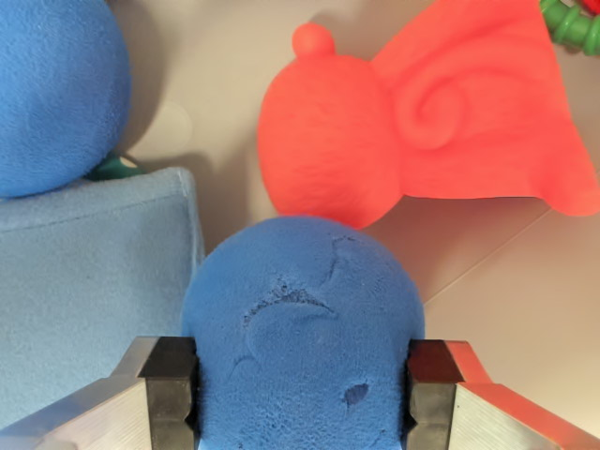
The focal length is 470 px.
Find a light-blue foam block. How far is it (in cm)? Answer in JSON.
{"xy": [89, 281], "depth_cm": 12.0}
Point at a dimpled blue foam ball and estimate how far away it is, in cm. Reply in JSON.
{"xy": [302, 338], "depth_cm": 9.2}
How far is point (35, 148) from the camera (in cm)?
10.7
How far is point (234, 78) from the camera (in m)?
0.15
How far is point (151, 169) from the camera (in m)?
0.15
